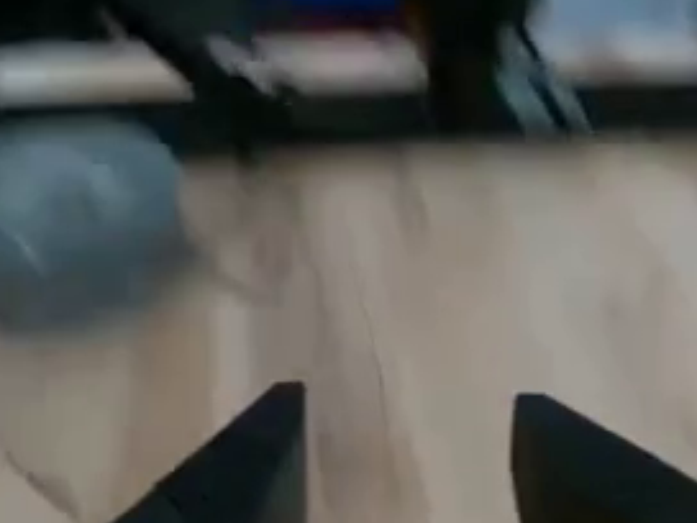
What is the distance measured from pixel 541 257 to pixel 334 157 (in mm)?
164

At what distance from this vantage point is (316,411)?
386 mm

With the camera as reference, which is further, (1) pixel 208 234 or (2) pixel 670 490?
(1) pixel 208 234

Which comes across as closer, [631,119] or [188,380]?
[188,380]

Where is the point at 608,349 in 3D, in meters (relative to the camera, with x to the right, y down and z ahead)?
(0.132, 0.045, 0.424)

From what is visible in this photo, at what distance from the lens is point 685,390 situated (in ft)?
1.319

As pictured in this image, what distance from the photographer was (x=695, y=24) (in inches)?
69.70

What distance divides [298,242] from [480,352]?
0.436 ft

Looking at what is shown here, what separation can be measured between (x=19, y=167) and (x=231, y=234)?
0.126 meters

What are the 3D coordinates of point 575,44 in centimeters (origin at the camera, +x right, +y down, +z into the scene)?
(19.5, -18.6, 72.0)

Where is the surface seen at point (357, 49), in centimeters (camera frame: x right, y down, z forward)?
(0.7, -17.6, 69.8)

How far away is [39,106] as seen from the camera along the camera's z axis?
22.86 inches

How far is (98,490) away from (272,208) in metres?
0.223

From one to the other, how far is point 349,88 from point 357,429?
309mm

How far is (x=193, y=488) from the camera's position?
0.243 feet

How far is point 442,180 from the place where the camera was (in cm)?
55.0

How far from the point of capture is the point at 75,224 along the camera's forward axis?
416mm

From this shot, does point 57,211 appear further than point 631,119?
No

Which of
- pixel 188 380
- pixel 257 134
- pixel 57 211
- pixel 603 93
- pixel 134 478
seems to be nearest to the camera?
pixel 134 478

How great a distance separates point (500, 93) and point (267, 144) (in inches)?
6.51

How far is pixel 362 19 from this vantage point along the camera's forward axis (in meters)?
1.986

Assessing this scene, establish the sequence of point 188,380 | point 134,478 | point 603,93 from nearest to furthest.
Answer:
1. point 134,478
2. point 188,380
3. point 603,93

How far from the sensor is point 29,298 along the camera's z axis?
0.409m
